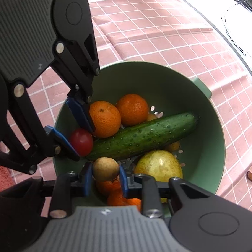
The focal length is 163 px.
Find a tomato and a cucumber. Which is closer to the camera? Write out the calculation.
Tomato: pixel (81, 142), depth ≈ 16.4 cm
Cucumber: pixel (143, 134), depth ≈ 19.0 cm
Depths: 16.4 < 19.0
Closer to the camera: tomato
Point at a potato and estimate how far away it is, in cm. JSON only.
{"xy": [105, 168], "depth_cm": 14.0}
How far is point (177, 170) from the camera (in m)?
0.165
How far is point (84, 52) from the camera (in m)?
0.113
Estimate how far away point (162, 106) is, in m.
0.229
